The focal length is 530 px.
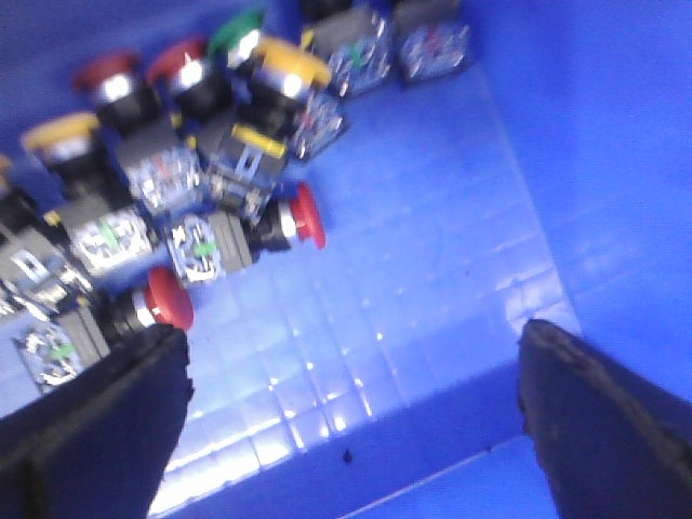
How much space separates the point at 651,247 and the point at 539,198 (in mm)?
71

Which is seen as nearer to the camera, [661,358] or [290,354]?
[661,358]

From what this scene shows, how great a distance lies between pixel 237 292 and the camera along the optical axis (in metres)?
0.288

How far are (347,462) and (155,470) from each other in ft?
0.704

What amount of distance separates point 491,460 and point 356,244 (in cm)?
13.9

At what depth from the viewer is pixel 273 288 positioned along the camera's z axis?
289 mm

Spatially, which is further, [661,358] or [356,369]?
[356,369]

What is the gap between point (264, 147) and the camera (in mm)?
237

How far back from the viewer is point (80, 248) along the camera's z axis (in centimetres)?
24.1

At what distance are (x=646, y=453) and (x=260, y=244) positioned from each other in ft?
0.674

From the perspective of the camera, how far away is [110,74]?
0.794 ft

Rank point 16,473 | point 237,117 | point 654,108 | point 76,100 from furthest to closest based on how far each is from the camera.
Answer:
point 76,100 → point 237,117 → point 654,108 → point 16,473

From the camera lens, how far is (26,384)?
27.4cm

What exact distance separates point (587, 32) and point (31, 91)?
0.261 m

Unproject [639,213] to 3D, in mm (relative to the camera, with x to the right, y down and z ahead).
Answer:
(127, -11, 233)

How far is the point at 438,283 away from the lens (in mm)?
298

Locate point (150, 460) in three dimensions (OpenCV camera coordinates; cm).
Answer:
(-3.5, 4.0, 9.7)

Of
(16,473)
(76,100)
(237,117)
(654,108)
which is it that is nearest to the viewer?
(16,473)

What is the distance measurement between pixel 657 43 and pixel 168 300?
0.757ft

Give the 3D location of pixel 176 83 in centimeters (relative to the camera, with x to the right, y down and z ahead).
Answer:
(-7.8, -7.1, 24.7)

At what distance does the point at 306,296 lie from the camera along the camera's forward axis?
291mm

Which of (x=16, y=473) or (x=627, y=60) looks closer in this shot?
(x=16, y=473)

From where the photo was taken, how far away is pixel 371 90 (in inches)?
11.00
